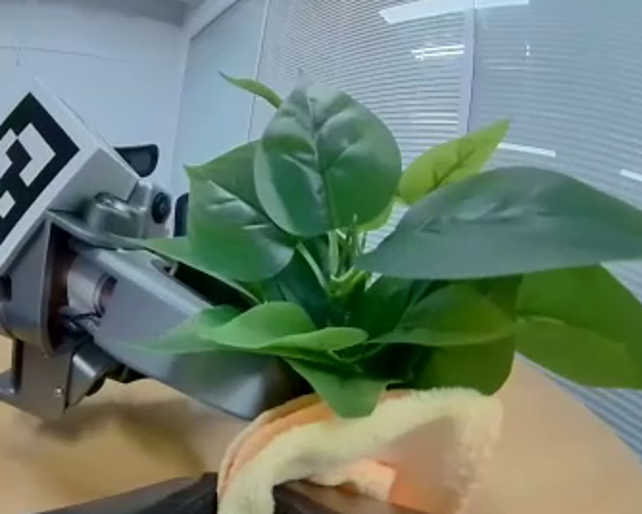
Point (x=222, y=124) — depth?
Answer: About 5.8ft.
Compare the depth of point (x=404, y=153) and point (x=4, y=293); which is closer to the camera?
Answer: Point (x=4, y=293) is nearer.
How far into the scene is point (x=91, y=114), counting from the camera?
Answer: Approximately 6.0ft.
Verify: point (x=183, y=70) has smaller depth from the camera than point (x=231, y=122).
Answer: no
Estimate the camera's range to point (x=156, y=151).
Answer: Estimated at 4.0ft.
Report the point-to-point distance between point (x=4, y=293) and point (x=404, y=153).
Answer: About 3.5ft, straight-line.
